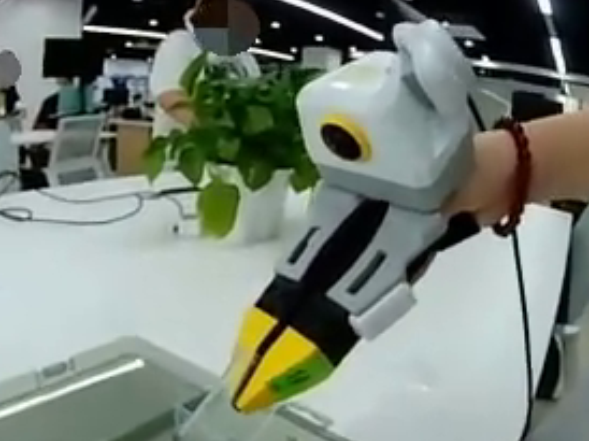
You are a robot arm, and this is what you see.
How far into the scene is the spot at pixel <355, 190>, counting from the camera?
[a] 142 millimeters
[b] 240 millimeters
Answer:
b
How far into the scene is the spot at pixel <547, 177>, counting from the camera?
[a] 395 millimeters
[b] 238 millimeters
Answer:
b
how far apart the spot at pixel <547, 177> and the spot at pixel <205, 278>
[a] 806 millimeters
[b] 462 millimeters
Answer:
b
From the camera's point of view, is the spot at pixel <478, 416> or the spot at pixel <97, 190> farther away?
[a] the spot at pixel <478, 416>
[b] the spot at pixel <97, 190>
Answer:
b
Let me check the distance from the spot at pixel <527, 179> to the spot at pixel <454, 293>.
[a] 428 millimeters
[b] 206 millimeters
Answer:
a
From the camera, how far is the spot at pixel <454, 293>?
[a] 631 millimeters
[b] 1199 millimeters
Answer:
a
